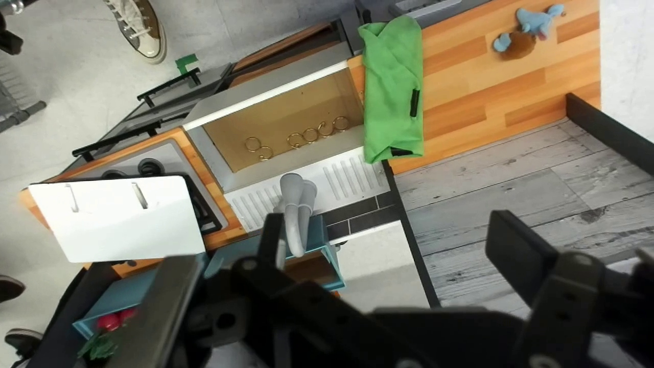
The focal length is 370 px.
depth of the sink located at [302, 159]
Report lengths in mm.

About 790 millimetres.

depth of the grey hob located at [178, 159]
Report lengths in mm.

About 722 millimetres.

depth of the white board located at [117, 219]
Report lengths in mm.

About 765 millimetres.

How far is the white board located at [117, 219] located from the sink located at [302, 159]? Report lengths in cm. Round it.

~40 centimetres

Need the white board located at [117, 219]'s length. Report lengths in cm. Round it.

About 30 centimetres.

